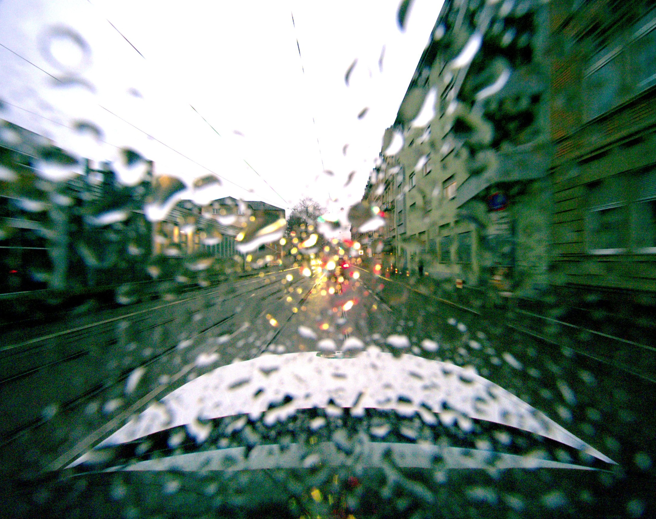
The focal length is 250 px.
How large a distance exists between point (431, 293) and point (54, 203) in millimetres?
17731

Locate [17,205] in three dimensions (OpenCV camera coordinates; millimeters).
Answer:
(-12992, -2138, 10110)

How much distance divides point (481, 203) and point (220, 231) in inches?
1056

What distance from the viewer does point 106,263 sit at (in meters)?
14.1

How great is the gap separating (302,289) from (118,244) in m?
11.9

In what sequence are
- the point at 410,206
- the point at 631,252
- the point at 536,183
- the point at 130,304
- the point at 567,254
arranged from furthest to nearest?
the point at 410,206 > the point at 130,304 > the point at 536,183 > the point at 567,254 > the point at 631,252

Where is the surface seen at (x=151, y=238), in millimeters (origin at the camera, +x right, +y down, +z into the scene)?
(-12858, -1382, 17460)

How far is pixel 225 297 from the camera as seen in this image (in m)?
10.1

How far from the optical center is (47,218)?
11.5m

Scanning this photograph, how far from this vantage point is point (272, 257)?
6182 centimetres

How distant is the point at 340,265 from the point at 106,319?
1402cm

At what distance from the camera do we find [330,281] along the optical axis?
62.5 feet

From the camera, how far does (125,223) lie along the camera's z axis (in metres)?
13.0

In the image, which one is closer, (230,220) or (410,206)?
(410,206)

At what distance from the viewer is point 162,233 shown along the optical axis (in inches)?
734

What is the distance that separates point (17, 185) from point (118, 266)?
5.90m

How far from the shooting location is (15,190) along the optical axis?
1133 cm

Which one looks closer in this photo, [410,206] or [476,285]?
[476,285]

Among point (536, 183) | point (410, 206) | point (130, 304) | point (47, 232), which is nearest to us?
point (536, 183)

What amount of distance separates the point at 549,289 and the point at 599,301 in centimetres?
117

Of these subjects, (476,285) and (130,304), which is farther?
(130,304)

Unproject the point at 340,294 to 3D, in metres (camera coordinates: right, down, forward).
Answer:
(0.57, 2.73, 18.91)

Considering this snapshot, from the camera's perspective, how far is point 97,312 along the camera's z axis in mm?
8029
